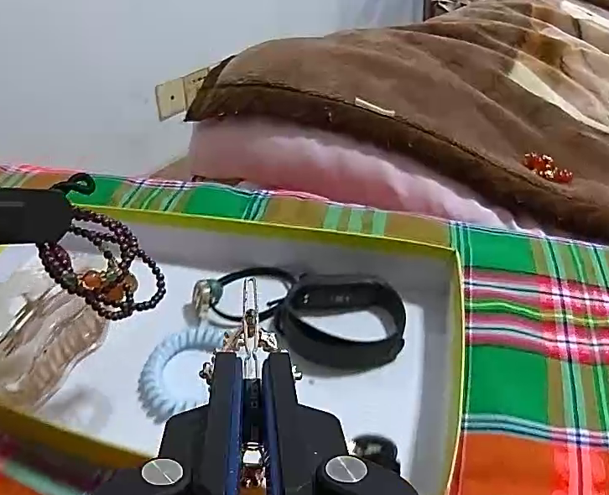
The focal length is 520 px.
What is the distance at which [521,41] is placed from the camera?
0.692 m

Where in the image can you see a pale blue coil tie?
[174,367]

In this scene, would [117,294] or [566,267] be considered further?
[566,267]

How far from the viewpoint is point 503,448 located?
208mm

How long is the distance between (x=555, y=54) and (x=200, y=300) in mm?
699

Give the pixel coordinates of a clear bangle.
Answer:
(36,338)

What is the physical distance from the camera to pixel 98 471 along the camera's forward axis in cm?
20.0

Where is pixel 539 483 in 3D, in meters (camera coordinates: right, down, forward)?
(0.105, 0.102, 0.192)

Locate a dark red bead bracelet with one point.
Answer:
(100, 277)

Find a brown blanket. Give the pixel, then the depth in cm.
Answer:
[502,79], 57.5 cm

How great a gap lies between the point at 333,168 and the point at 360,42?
0.701ft

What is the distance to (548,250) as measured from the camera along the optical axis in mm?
319

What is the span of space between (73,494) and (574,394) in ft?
0.793

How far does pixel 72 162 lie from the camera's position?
1061mm

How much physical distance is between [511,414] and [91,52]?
1075mm

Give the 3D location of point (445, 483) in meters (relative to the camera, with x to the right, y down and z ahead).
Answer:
(0.053, 0.084, 0.168)

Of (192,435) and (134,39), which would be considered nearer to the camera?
(192,435)

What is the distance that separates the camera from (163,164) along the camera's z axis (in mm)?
1280

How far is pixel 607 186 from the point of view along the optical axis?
0.455m

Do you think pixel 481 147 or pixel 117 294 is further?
pixel 481 147

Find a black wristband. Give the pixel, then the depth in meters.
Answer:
(342, 318), 0.275 meters

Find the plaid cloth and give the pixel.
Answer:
(585, 347)

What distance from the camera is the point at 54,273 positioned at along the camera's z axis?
0.169 m
